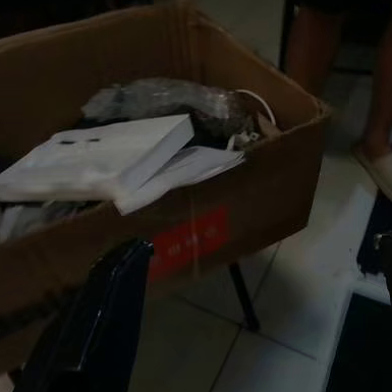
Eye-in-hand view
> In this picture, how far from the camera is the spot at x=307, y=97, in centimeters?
41.3 centimeters.
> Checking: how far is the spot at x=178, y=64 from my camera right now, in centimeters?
58.1 centimeters.
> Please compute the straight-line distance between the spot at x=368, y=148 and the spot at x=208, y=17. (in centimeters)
72.7 centimeters.
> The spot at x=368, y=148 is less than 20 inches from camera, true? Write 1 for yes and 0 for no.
0
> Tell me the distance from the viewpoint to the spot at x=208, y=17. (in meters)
0.521 meters.
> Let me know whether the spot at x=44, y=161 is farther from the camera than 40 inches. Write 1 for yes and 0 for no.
0
